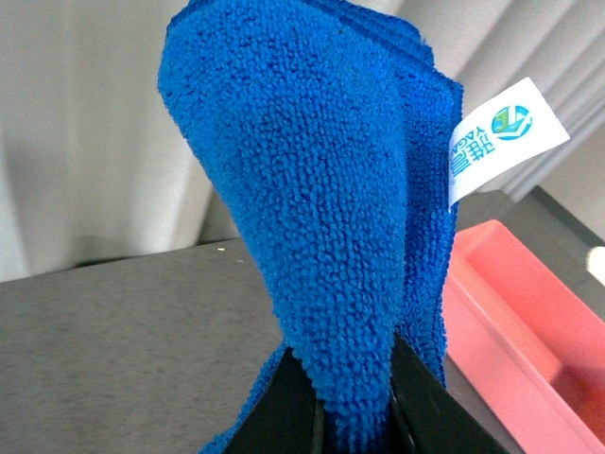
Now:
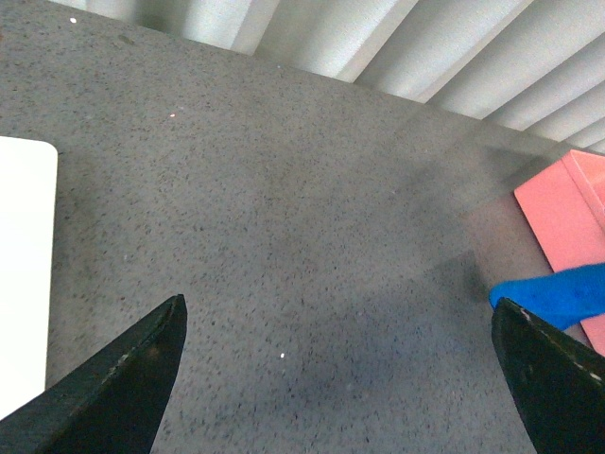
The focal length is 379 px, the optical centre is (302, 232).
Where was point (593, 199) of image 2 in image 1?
[465, 298]
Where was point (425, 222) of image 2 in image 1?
hidden
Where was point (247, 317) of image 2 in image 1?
out of view
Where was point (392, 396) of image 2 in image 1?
out of view
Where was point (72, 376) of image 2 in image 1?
on the gripper
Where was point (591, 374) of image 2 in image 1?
on the gripper
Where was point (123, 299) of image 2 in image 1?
out of view
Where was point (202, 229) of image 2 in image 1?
out of view
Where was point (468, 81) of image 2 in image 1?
hidden
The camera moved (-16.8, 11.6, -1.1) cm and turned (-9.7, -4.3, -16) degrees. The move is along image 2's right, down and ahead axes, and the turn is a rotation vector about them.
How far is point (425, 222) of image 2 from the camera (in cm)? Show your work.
Match in image 1: hidden, so can't triangulate
Estimated depth ≈ 46.9 cm
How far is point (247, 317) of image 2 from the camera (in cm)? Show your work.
Match in image 1: out of view, so can't triangulate
Estimated depth ≈ 29.6 cm
